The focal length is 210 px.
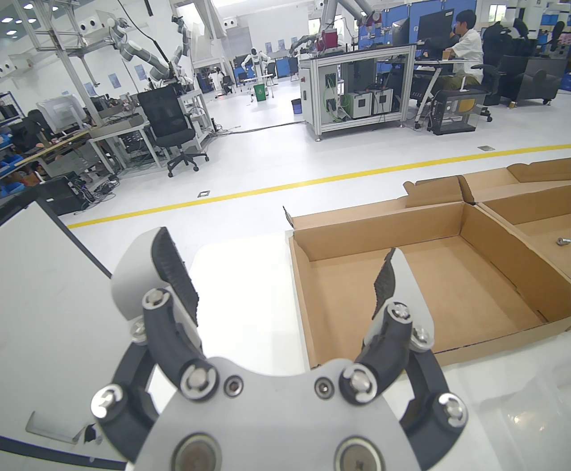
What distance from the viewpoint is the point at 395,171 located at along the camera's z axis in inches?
80.40

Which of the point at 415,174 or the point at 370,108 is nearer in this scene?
the point at 415,174

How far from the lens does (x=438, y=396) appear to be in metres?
0.062

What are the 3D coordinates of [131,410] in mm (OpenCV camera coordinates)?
(-45, 53, 61)

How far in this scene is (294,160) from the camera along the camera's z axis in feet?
8.649

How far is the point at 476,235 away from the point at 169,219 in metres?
2.296

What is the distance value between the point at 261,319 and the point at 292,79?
6924 mm

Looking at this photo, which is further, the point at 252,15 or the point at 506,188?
the point at 252,15

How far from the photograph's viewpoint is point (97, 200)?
2891 mm

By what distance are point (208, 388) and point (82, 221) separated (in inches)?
134.32

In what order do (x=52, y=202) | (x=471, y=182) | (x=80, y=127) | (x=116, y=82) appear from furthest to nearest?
(x=116, y=82)
(x=80, y=127)
(x=52, y=202)
(x=471, y=182)

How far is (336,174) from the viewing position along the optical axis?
2194 mm

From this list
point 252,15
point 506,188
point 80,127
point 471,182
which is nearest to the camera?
point 506,188

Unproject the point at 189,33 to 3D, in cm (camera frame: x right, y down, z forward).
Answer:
(-154.2, -356.5, 345.5)

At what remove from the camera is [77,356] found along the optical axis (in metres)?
0.347

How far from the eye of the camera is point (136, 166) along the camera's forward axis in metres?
3.645

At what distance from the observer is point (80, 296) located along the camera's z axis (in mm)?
412

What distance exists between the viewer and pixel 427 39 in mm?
2335

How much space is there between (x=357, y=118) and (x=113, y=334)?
11.288ft

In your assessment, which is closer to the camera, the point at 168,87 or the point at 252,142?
the point at 168,87

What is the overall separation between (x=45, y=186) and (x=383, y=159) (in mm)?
4142

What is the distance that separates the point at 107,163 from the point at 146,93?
56.40 inches

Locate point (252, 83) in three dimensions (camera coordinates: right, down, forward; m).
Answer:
(-0.710, -4.343, 5.808)
